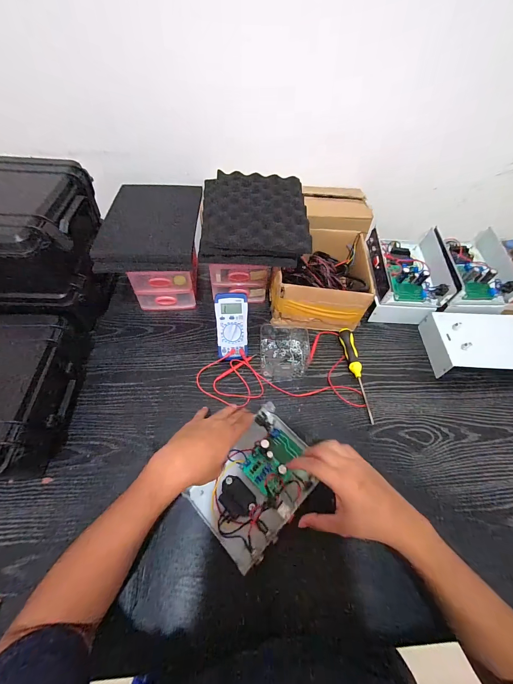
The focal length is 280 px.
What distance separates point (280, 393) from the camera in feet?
1.877

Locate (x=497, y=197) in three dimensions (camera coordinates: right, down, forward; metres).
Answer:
(0.951, -0.572, 1.092)

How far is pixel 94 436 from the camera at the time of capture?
0.501 m

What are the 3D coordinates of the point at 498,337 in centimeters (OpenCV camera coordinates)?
(52.3, -0.9, 59.7)

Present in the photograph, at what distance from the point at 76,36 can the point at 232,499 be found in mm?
1702

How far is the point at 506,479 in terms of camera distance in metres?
0.508

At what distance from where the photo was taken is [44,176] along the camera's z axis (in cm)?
65.7

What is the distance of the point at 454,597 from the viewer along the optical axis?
31.3cm

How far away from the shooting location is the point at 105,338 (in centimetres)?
61.5

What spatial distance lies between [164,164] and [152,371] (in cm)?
120.5

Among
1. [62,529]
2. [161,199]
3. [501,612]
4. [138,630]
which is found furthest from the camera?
[161,199]

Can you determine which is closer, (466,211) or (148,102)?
(466,211)

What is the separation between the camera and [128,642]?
362mm

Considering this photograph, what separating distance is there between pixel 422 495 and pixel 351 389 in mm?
214

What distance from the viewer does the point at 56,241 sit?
0.490 m

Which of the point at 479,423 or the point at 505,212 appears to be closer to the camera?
the point at 479,423

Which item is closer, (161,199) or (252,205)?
(252,205)

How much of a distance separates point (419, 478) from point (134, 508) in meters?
0.470

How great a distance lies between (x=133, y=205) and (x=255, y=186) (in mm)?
271

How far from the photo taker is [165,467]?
330 millimetres

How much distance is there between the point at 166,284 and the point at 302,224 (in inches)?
12.45

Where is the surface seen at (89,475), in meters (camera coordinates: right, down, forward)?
(-0.289, 0.231, 0.478)

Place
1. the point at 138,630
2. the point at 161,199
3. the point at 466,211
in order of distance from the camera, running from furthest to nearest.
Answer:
the point at 466,211, the point at 161,199, the point at 138,630
